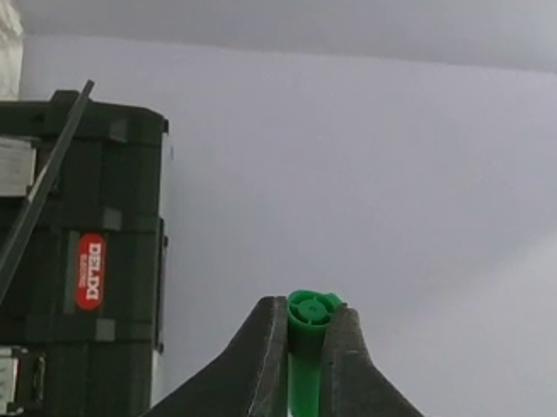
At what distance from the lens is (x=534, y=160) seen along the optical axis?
40.60 inches

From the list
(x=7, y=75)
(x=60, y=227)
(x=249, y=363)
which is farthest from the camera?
(x=7, y=75)

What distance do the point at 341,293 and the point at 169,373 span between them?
0.859 ft

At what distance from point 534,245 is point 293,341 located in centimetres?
94.2

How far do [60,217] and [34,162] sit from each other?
6.5 cm

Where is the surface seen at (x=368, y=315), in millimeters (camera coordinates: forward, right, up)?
(945, 130, -154)

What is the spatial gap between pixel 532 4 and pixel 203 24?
1.514ft

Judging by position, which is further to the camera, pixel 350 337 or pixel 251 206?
pixel 251 206

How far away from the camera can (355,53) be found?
3.422 feet

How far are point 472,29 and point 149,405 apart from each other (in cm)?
68.1

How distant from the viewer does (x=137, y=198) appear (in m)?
0.753

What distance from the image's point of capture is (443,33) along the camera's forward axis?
0.978m

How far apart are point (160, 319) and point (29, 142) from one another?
239 millimetres

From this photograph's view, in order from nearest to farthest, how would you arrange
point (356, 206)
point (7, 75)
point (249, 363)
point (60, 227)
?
point (249, 363) < point (60, 227) < point (7, 75) < point (356, 206)

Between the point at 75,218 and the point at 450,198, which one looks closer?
the point at 75,218

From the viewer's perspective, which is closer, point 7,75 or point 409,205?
point 7,75

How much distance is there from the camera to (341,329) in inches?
4.99

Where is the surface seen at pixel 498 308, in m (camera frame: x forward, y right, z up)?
(0.959, 0.325, -0.149)

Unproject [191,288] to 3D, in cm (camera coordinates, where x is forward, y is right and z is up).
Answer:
(93.7, -11.9, -11.2)

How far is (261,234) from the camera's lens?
0.967 meters

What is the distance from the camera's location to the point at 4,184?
2.335 ft

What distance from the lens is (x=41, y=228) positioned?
0.712m

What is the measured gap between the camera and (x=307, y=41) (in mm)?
1014
